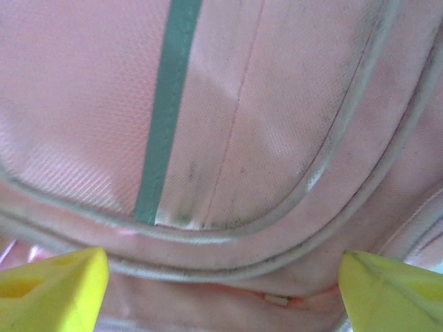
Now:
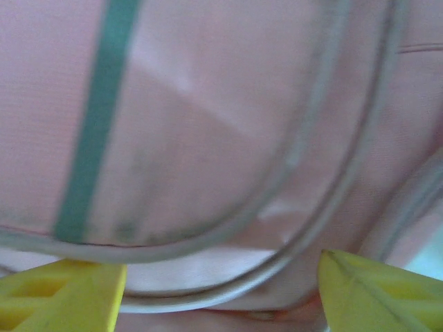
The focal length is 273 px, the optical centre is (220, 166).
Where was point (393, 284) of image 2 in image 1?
on the gripper
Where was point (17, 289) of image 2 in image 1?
on the gripper
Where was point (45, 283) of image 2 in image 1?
on the gripper
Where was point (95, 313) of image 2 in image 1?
on the gripper
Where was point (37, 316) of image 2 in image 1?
on the gripper
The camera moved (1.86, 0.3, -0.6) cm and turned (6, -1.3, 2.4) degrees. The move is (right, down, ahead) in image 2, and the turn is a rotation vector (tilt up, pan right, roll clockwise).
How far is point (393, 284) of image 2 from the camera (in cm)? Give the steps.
Match in image 1: it moves with the camera, so can't triangulate
Depth ≈ 7.1 cm
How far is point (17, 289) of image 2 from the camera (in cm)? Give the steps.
Match in image 1: it moves with the camera, so can't triangulate
Depth ≈ 6.6 cm
